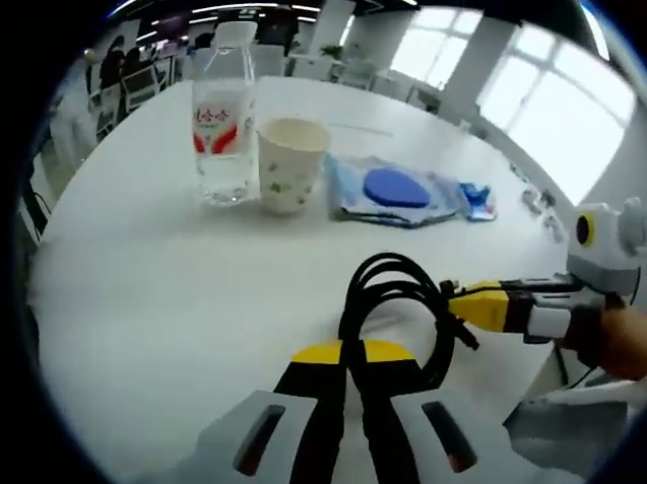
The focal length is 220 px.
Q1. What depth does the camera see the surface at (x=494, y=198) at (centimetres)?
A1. About 42.8 cm.

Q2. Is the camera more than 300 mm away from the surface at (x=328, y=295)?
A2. No.

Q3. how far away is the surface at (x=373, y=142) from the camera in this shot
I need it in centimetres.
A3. It's roughly 40.1 cm from the lens.

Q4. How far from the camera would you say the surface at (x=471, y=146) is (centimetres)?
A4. 77.4 cm, roughly.

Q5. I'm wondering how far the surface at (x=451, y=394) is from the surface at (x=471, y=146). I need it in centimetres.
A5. Roughly 110.4 cm in a straight line.

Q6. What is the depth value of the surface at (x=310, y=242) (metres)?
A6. About 0.206 m from the camera.

